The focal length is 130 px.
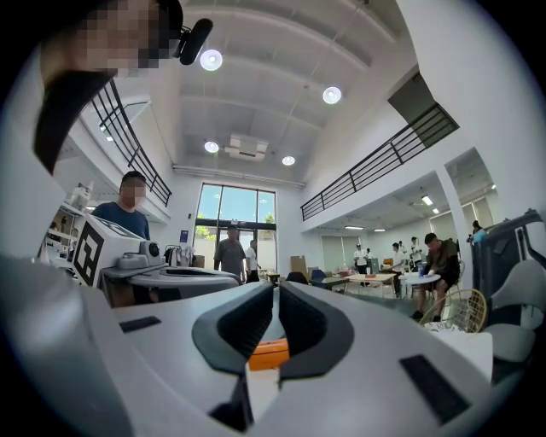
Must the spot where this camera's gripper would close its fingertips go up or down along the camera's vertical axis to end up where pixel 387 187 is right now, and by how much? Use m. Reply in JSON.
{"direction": "up", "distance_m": 0.806}

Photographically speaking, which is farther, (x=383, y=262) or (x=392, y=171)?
(x=383, y=262)

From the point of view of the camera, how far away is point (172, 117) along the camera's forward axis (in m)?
3.177

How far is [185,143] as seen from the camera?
185.00 inches

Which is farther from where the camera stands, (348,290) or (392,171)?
(348,290)

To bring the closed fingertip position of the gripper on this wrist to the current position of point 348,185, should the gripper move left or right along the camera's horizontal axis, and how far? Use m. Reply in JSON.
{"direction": "right", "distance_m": 2.385}

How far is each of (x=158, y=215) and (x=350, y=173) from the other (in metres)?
6.602

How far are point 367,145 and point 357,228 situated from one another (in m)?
3.471

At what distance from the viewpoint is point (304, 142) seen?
5338mm

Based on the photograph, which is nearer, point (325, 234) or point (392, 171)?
point (392, 171)

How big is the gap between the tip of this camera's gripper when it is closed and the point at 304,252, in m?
5.985

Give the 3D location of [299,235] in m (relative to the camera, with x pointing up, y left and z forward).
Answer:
(-0.730, -1.074, 5.954)

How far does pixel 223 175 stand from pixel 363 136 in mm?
5755

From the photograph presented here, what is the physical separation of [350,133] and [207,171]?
5.795m

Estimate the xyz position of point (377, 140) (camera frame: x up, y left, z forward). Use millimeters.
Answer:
(2267, -2900, 2780)

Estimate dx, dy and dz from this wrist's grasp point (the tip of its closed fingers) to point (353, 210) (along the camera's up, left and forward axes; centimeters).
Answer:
(31.6, -222.8, 326.6)

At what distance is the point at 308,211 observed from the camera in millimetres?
5976

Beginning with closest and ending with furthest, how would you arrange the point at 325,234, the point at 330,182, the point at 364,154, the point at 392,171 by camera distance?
the point at 392,171 → the point at 364,154 → the point at 330,182 → the point at 325,234

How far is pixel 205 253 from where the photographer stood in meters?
4.659

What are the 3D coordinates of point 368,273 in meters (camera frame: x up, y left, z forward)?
(-1.612, -2.746, 3.212)

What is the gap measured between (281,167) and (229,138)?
9.656ft

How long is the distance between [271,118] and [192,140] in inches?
141.23

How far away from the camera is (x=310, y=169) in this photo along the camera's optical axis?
19.115ft

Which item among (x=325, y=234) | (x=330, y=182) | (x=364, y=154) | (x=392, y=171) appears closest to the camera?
(x=392, y=171)

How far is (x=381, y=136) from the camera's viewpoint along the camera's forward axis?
263.6 centimetres

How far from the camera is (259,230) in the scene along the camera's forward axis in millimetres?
5693

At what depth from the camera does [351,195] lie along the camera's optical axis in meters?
3.461
